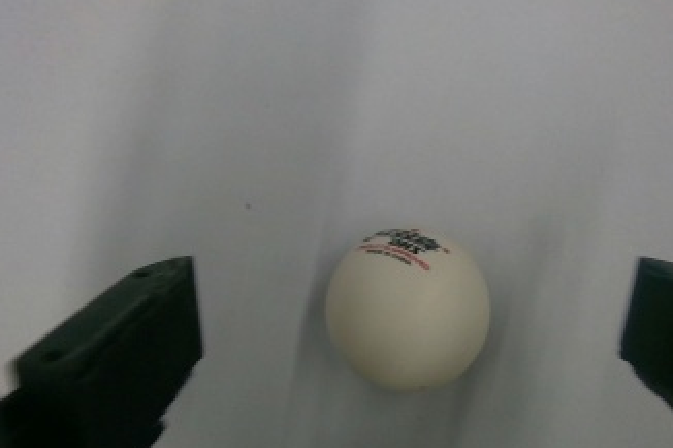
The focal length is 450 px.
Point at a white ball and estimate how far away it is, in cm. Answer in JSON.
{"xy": [405, 296], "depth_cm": 9.7}
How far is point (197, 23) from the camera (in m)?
0.14
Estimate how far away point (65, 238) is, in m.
0.15
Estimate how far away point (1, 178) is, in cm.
15.1
